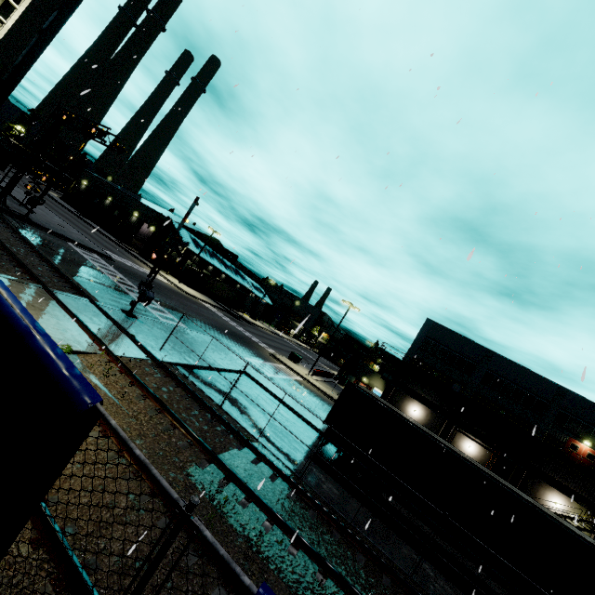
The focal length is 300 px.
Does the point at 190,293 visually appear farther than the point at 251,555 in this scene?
Yes

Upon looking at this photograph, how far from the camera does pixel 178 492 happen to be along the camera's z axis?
21.0ft

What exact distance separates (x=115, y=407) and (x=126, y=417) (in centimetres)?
45

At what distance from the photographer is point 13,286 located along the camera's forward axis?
35.9ft

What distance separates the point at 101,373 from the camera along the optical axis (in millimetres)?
9242

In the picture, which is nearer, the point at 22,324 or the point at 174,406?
the point at 22,324

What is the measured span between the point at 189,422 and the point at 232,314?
44.1 metres

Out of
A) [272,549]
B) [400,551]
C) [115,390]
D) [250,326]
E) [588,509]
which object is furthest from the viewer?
[250,326]

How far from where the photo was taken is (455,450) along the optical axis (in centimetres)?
1252

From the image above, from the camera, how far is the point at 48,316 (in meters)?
10.4

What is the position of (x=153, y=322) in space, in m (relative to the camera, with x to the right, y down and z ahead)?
(-8.52, 1.46, 17.64)

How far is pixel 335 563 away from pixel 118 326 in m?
12.0

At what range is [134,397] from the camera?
29.3ft

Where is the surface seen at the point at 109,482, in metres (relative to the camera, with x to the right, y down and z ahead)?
(-3.55, 3.50, 5.61)

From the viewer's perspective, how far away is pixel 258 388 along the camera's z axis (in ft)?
64.7

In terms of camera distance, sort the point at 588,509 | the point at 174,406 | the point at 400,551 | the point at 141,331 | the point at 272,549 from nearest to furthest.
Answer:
the point at 272,549 < the point at 174,406 < the point at 400,551 < the point at 141,331 < the point at 588,509

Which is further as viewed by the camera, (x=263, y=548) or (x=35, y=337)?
(x=263, y=548)

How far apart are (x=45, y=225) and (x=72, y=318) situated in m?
20.4

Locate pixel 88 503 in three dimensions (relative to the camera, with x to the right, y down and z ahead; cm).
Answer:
(-351, 347, 501)

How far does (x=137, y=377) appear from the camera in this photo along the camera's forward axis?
31.6 feet

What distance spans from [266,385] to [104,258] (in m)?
21.6

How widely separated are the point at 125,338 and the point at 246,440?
690 centimetres

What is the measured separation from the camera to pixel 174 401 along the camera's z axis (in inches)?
399
